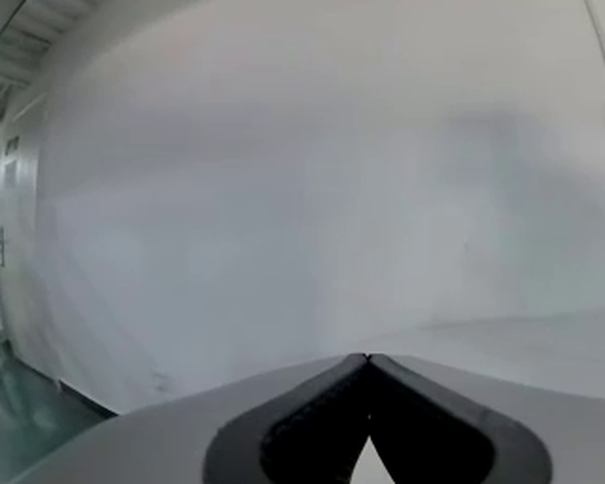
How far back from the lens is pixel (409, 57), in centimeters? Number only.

70.9

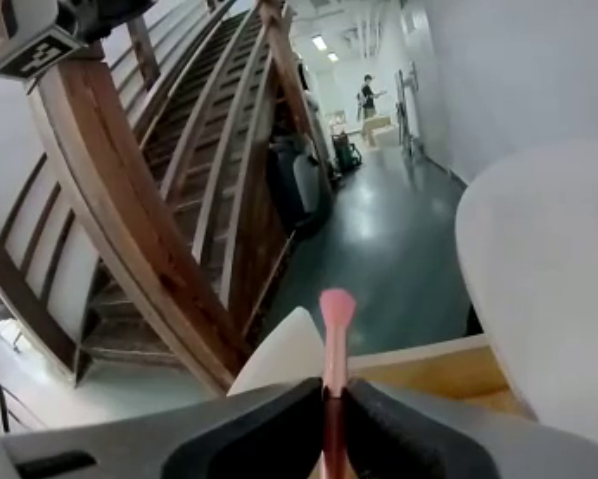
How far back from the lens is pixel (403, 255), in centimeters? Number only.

154.4

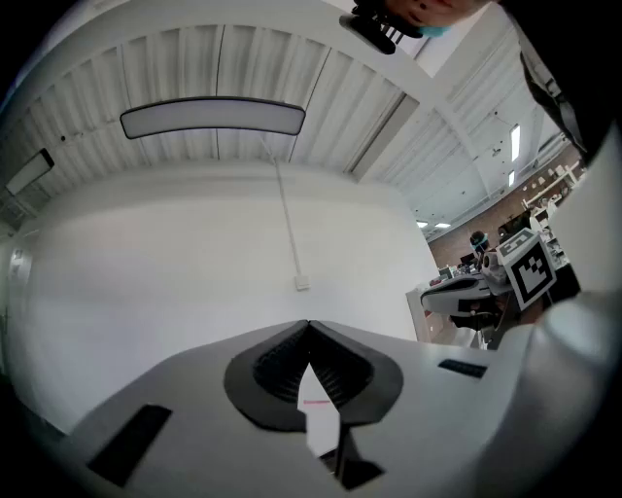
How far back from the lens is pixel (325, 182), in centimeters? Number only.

147.9

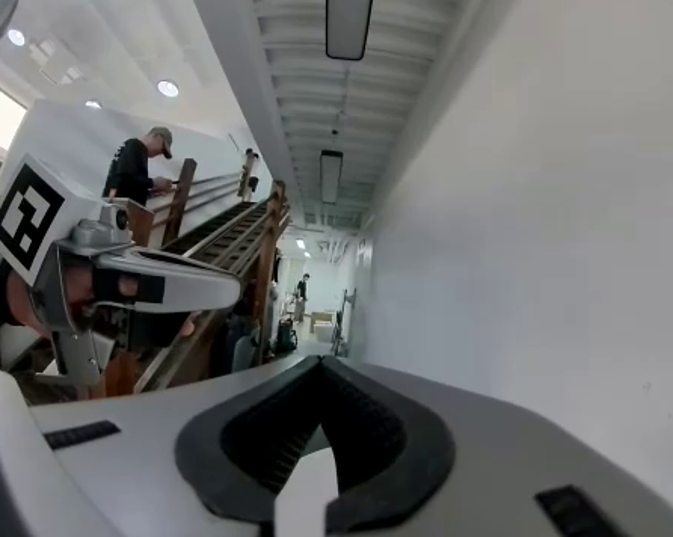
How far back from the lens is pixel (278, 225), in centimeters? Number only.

278.5

